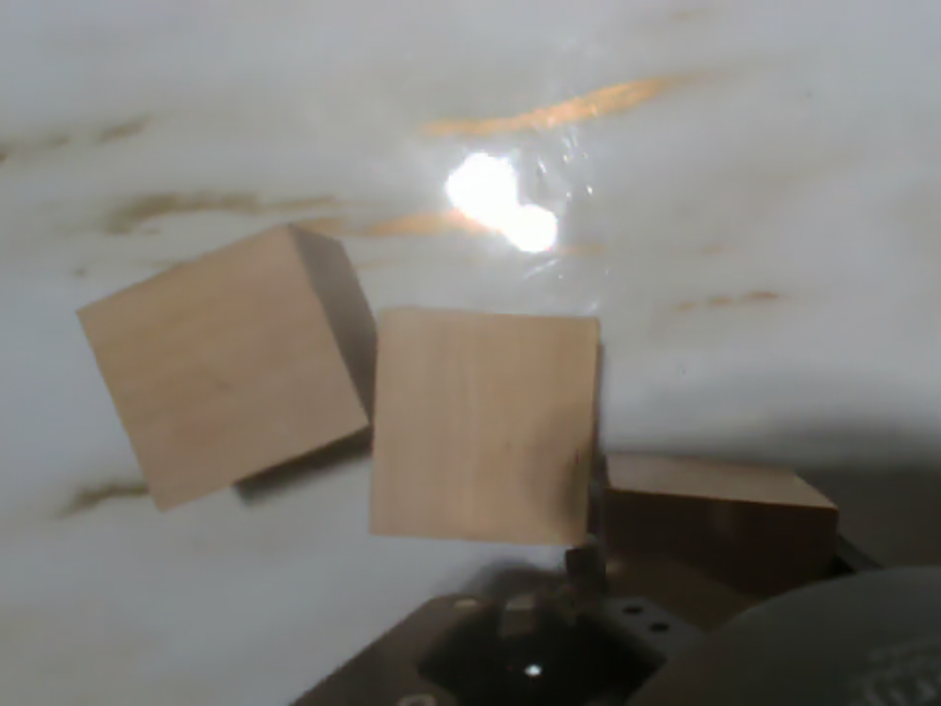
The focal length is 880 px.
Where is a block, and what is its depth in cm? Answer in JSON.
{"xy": [485, 424], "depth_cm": 19.2}
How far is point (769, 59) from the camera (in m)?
0.236
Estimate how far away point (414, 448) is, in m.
0.193
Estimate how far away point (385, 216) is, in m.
0.240
